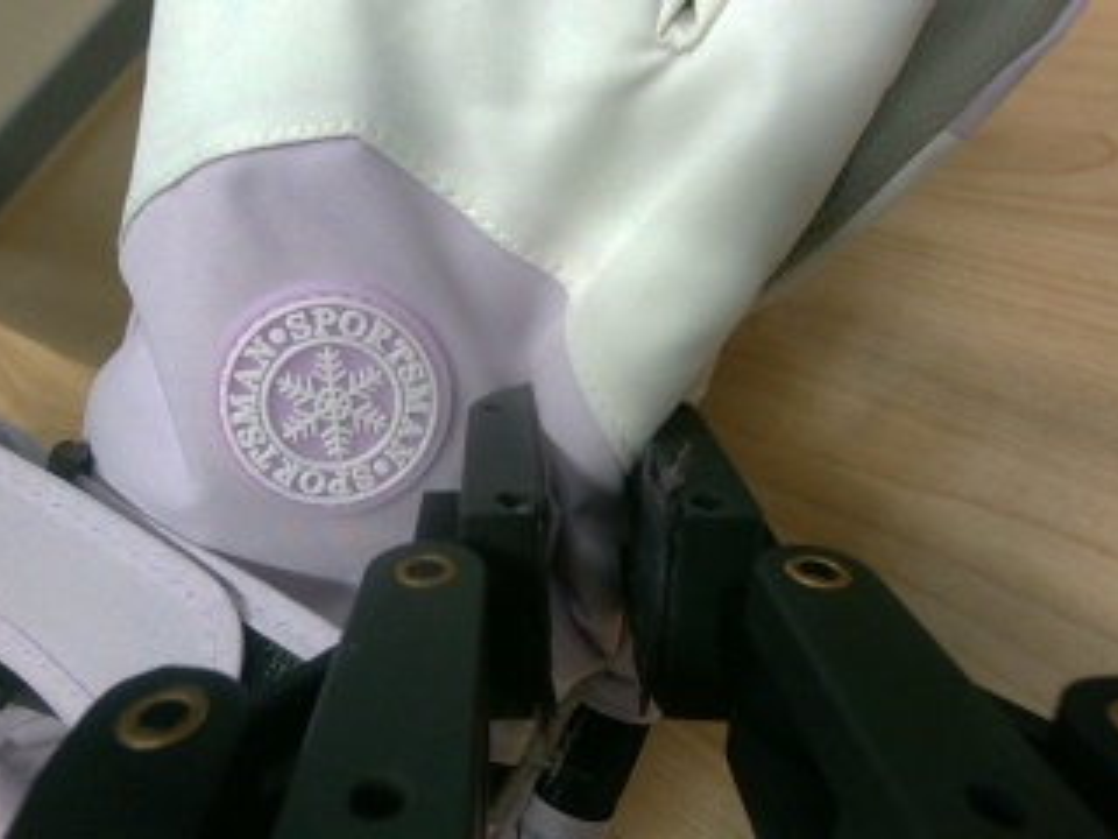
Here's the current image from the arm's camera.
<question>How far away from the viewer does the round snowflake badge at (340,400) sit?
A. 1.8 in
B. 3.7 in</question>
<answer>B</answer>
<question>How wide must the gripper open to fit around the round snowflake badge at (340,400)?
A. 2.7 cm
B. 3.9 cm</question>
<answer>A</answer>
